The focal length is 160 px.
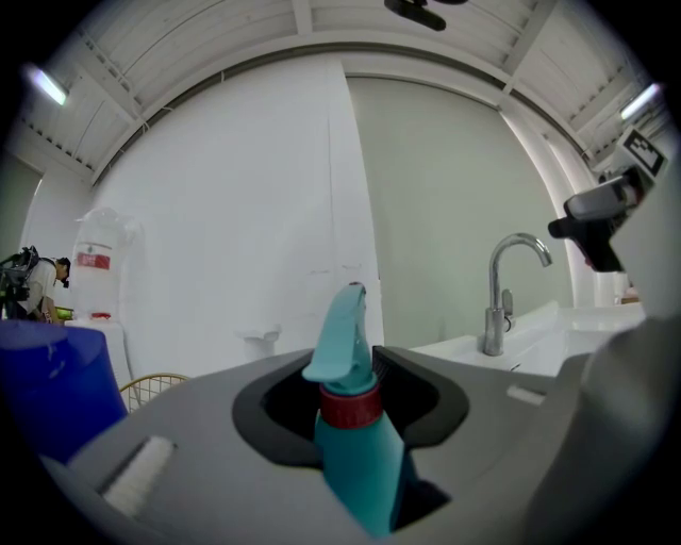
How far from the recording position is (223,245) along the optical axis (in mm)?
373

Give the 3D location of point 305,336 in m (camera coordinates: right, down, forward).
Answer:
(-0.081, 0.148, 0.332)

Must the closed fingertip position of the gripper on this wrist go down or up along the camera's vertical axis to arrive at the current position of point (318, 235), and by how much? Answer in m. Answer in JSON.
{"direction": "up", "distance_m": 0.133}

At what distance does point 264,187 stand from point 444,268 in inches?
25.10

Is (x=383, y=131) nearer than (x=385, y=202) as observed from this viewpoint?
No

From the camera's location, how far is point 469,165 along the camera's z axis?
601 mm

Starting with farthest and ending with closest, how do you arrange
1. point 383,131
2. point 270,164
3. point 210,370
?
point 383,131 → point 270,164 → point 210,370

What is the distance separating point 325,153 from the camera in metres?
0.413

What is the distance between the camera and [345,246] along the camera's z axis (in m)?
0.364

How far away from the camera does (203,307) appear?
0.346 metres

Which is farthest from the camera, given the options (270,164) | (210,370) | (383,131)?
(383,131)

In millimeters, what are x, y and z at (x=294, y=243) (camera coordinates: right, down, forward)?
(-115, -63, 368)

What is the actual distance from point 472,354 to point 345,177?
54.1 centimetres

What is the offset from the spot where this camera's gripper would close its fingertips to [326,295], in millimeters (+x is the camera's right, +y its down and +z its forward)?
(-44, 3, 237)

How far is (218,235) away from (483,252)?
93.3cm

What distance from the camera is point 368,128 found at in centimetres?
63.7

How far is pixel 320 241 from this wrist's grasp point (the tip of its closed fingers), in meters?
0.290

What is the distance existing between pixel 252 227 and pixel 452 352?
0.570m

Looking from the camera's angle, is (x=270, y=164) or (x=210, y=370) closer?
(x=210, y=370)

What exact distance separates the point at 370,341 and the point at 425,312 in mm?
271

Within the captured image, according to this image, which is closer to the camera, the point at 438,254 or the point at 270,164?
the point at 270,164

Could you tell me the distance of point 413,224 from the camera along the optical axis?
0.545 m

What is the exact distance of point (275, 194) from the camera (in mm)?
393

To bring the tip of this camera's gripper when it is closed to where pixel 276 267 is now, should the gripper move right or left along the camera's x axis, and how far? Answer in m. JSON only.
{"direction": "left", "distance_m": 0.164}

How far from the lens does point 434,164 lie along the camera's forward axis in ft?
1.956

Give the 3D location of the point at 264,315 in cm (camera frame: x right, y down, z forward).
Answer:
(-18.1, 10.6, 34.1)

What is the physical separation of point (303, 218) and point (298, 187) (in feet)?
0.322
